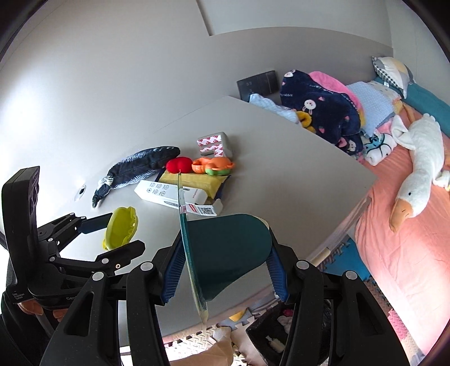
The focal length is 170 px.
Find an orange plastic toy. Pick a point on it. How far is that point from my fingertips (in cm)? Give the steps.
Where the fingertips would meet: at (226, 236), depth ≈ 12.9 cm
Orange plastic toy: at (221, 165), depth ≈ 25.7 cm
Forward = object depth - fingertip depth = 25.7 - 12.9 = 12.8 cm
Right of the fingertips ≈ -0.7 cm
Down from the fingertips ≈ -7.1 cm
Total distance = sqrt(forward^2 + right^2 + down^2) = sqrt(12.8^2 + (-0.7)^2 + (-7.1)^2) = 14.7 cm
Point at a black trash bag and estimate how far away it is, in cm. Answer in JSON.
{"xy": [266, 325], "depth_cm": 55.6}
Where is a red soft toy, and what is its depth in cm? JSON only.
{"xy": [182, 164], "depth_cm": 29.0}
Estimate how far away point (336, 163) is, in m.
0.236
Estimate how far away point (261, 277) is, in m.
0.172
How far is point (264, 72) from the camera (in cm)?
51.1
